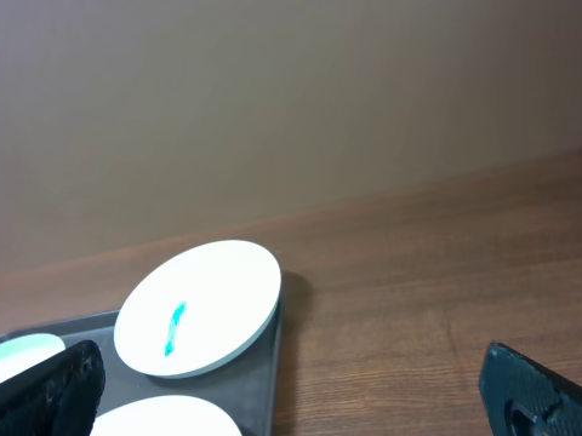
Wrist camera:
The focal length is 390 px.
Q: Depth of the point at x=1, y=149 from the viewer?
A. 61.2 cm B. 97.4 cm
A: A.
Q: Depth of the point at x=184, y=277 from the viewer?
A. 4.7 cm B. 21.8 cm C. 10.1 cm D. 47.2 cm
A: D.
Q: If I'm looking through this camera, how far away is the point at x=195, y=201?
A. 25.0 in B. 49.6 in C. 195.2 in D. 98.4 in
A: A.
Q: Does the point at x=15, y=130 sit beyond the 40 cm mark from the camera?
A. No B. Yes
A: B.
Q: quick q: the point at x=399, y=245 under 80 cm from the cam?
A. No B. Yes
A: B.
